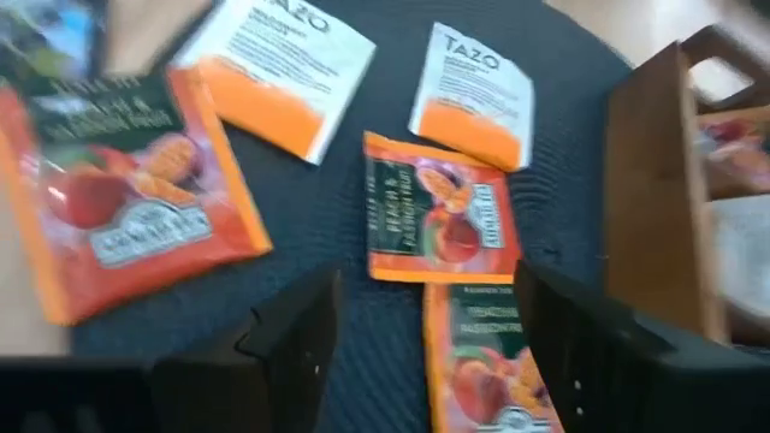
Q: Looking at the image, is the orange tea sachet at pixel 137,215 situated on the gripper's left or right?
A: left
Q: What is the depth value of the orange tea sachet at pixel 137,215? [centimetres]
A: 12.5
